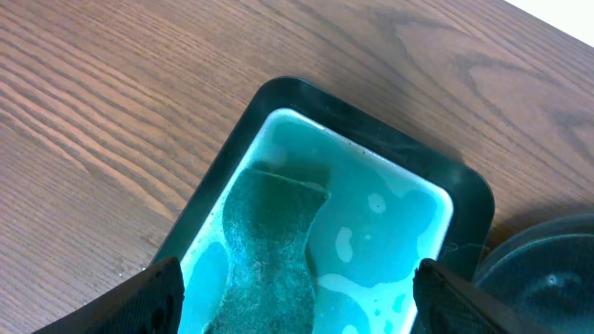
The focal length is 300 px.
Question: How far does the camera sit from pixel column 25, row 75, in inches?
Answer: 9.3 inches

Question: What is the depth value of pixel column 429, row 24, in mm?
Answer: 294 millimetres

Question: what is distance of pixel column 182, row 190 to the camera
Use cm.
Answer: 22.9 centimetres

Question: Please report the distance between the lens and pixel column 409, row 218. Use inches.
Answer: 9.5 inches

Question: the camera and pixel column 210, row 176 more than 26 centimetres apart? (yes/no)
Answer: No

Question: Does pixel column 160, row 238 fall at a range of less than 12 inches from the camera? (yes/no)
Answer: Yes

